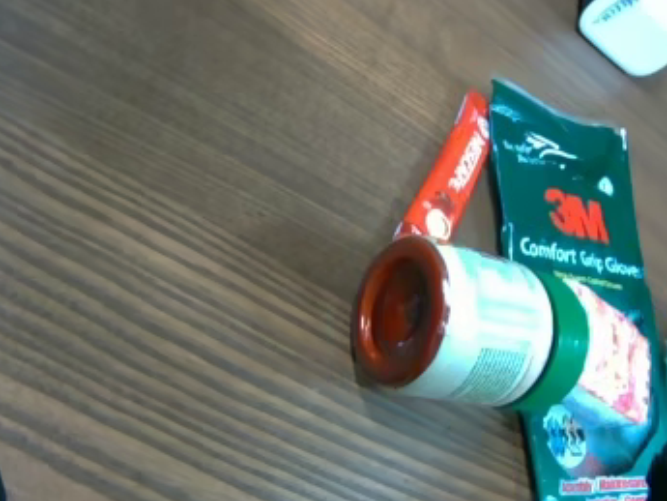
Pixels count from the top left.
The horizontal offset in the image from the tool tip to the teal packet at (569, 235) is 14.3 cm right.
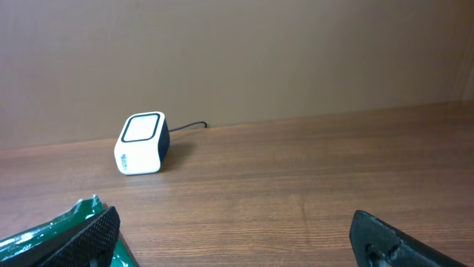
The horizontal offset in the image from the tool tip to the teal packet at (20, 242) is 30.2 cm left.
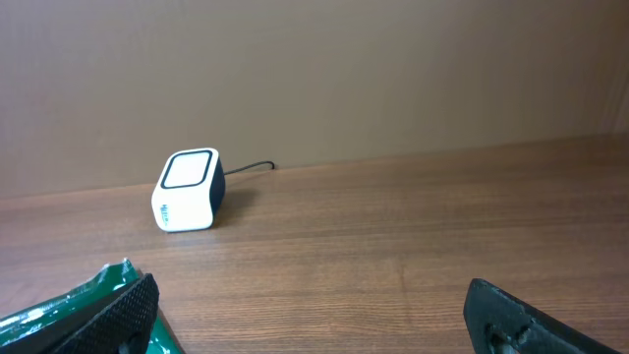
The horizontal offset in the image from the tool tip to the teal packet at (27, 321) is 30.2 cm left.
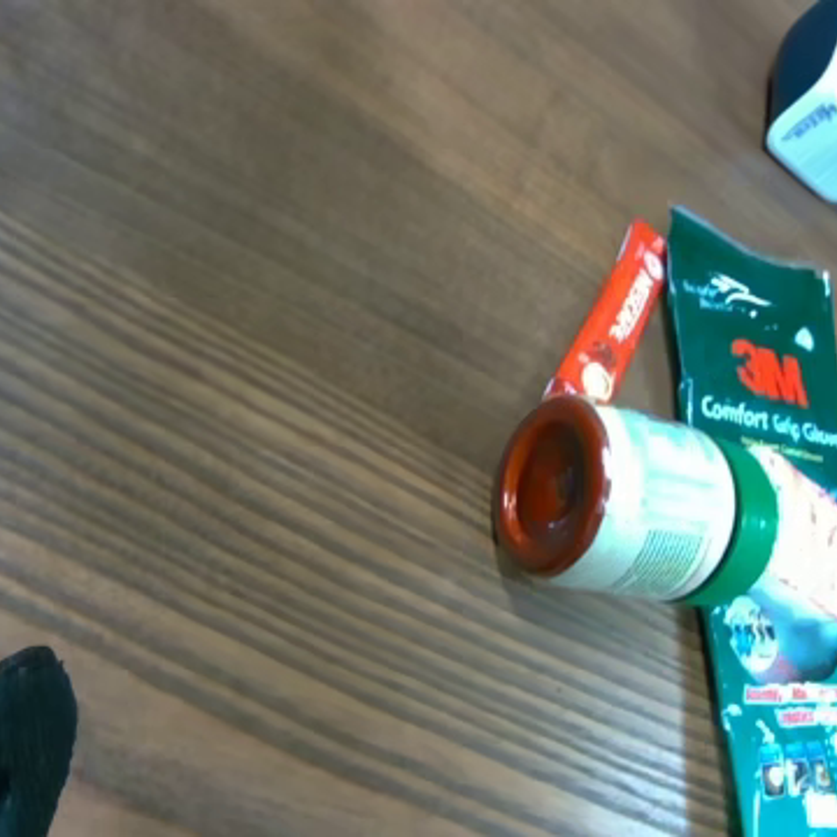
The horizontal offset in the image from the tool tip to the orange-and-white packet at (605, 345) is 6.2 cm right.
